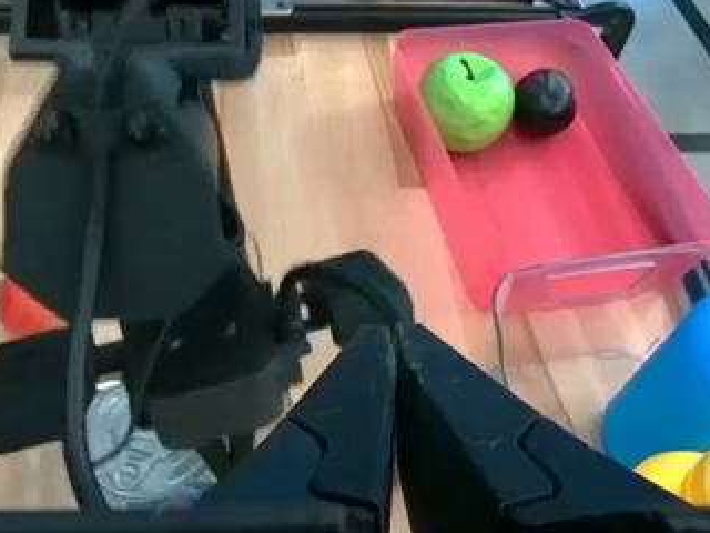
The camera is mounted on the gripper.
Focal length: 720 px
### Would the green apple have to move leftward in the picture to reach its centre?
yes

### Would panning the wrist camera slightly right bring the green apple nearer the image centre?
yes

